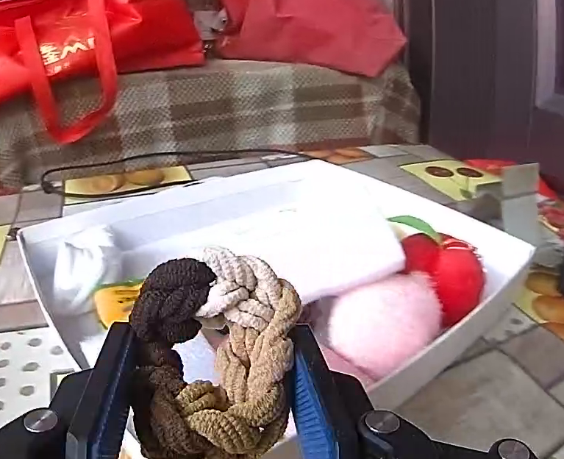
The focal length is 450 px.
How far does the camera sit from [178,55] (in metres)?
0.651

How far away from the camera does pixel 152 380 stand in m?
0.099

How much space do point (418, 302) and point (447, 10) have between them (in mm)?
705

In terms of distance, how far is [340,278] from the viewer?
23.3 cm

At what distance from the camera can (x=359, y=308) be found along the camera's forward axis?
0.226 meters

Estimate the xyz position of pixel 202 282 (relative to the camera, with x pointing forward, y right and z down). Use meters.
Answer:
(0.108, -0.019, 0.013)

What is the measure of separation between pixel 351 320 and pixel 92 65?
1.674 feet

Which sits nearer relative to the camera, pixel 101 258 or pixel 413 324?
pixel 413 324

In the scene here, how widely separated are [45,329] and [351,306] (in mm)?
190

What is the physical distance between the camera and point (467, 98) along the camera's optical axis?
810mm

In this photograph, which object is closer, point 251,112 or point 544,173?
point 251,112

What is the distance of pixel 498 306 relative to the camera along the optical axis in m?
0.265

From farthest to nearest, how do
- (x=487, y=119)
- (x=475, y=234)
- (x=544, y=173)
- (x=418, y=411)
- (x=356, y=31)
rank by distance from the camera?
(x=487, y=119), (x=544, y=173), (x=356, y=31), (x=475, y=234), (x=418, y=411)

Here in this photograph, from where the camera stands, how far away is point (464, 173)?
0.561m

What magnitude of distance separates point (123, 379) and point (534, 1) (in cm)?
90.5

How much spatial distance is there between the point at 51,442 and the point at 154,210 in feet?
0.983

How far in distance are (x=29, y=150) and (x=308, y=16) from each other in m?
0.472

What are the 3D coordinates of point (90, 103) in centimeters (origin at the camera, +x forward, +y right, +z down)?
(58.1, -26.6, -18.0)

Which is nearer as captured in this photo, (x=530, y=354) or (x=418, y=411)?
(x=418, y=411)

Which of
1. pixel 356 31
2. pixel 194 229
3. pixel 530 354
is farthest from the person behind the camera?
pixel 356 31

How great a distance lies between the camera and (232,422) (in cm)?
9.0

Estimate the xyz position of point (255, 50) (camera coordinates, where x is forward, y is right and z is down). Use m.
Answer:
(0.704, -0.037, -0.293)

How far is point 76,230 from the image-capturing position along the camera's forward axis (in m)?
0.314
